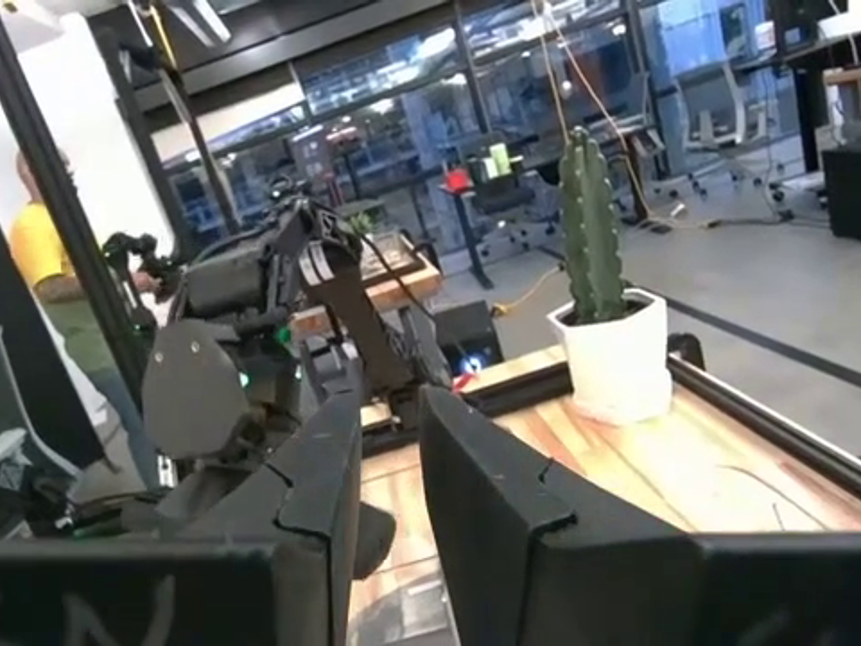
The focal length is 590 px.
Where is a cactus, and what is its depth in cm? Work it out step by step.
Location: (592, 262)
Endpoints: (582, 127), (598, 322)
Apparent size = √((598 − 582)² + (322 − 127)²) = 196 px
Actual size ≈ 24.1 cm
Distance = focal length × actual size / apparent size = 590 × 24.1 / 196 = 72.5 cm
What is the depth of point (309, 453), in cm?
7.7
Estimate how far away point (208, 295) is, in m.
0.43
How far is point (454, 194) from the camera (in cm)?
432.7
